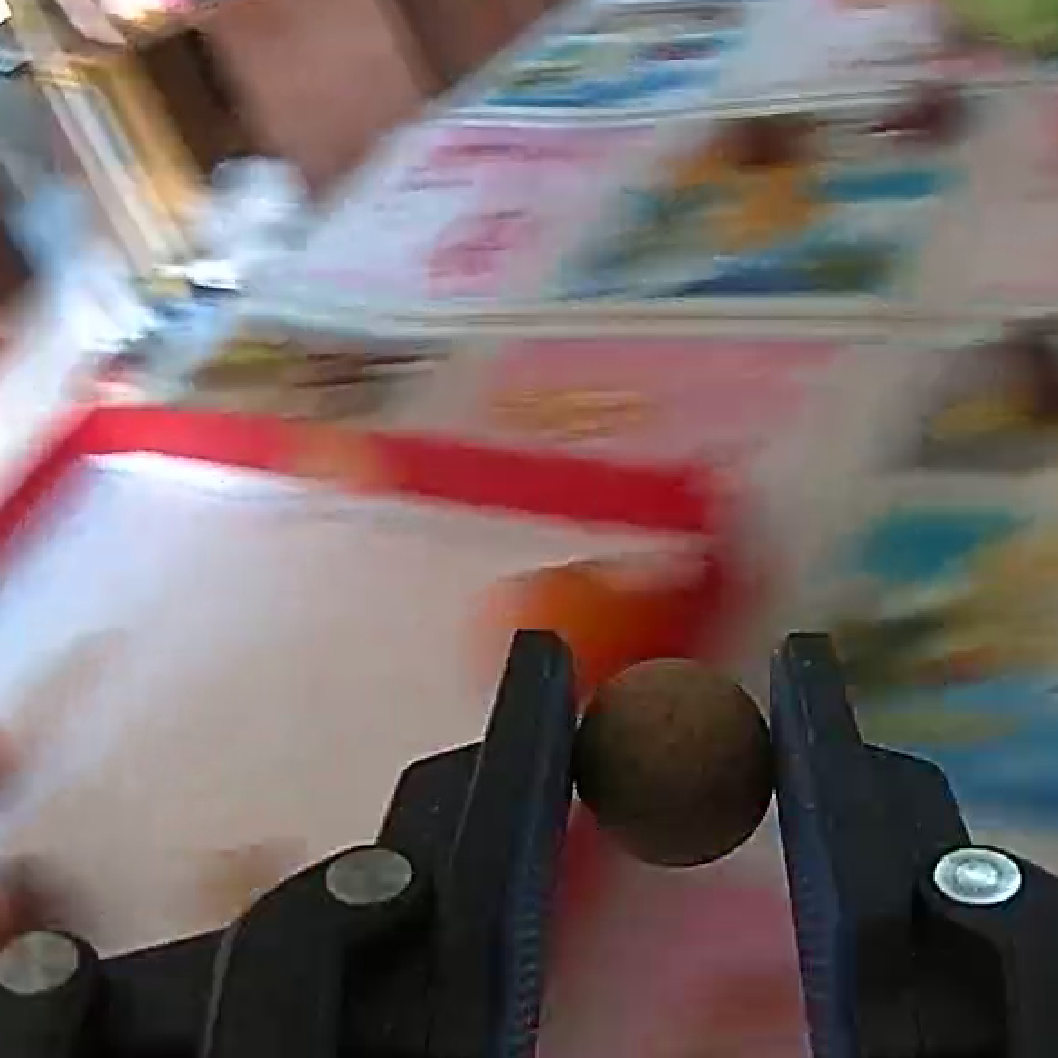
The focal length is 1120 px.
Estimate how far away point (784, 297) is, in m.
0.330
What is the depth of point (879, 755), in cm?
9.6
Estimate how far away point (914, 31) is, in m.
0.467
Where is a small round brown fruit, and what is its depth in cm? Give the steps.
Location: (677, 764)
Opposite edges: (593, 817), (758, 707)
Size in pixels = √((758 - 593)² + (817 - 707)²) = 198 px
Actual size ≈ 2.1 cm
Depth = focal length × actual size / size in pixels = 1120 × 2.1 / 198 = 11.9 cm
